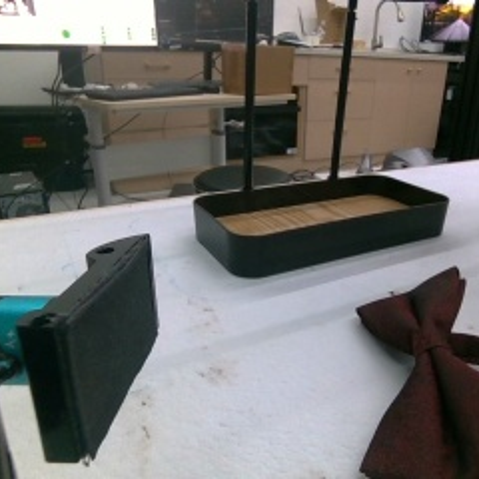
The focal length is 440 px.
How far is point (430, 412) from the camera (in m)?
0.154
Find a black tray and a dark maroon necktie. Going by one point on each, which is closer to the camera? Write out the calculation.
Black tray: at (260, 254), depth ≈ 28.3 cm
Dark maroon necktie: at (458, 432), depth ≈ 14.5 cm
Depths: 14.5 < 28.3
Closer: dark maroon necktie
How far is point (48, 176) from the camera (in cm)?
253.9
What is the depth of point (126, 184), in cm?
207.2
